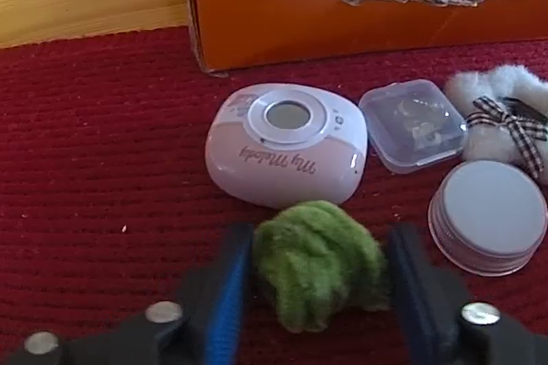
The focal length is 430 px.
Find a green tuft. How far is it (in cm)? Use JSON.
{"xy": [316, 273], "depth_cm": 10.2}
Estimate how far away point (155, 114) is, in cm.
17.1
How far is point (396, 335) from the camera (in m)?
0.11
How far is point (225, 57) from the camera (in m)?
0.18
